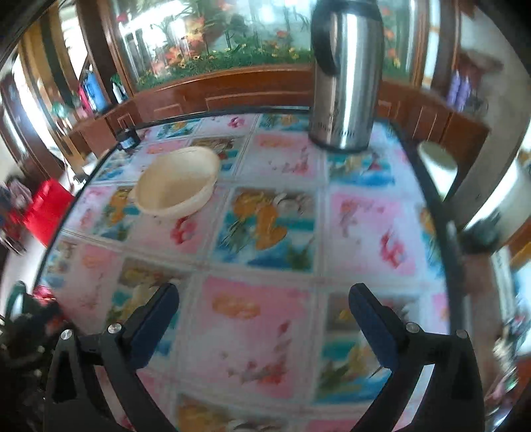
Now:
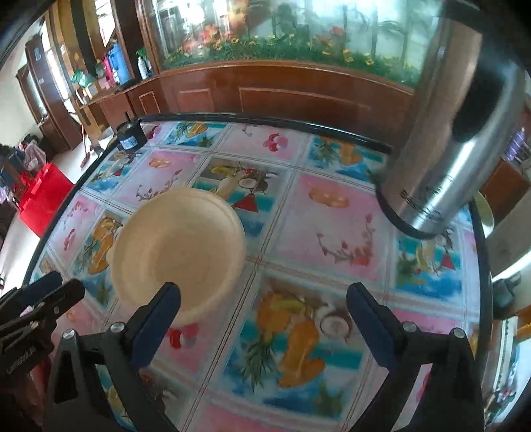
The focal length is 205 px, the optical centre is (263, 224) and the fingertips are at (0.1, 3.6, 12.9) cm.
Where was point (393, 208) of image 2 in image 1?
[322, 140]
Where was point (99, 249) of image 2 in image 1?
[115, 210]
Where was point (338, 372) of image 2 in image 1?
[298, 233]
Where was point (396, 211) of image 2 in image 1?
[324, 141]
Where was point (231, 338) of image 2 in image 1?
[218, 226]
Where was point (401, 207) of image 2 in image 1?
[327, 138]
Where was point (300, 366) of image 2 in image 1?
[268, 232]
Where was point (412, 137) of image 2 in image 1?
[317, 89]
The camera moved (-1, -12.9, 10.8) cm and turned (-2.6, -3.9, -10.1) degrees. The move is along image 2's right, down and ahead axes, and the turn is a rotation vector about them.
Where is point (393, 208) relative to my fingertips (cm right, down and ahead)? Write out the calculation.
Match in image 1: (322, 140)
Lens distortion: too large to triangulate
Estimated depth: about 21.5 cm
Right of the camera: about 16.1 cm
Down from the camera: about -2.0 cm
Offset = (right, down, depth) - fingertips = (16.1, -2.0, 21.5) - (0.1, 3.6, 12.9) = (16.0, -5.6, 8.6) cm
Would the fingertips close on that exact spot? no
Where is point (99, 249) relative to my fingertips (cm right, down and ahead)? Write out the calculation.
Match in image 1: (115, 210)
Lens distortion: too large to triangulate
Estimated depth: about 23.2 cm
Right of the camera: about -24.5 cm
Down from the camera: about 3.6 cm
Offset = (right, down, depth) - fingertips = (-24.5, 3.6, 23.2) - (0.1, 3.6, 12.9) = (-24.6, 0.0, 10.3) cm
Would the fingertips close on that exact spot? no
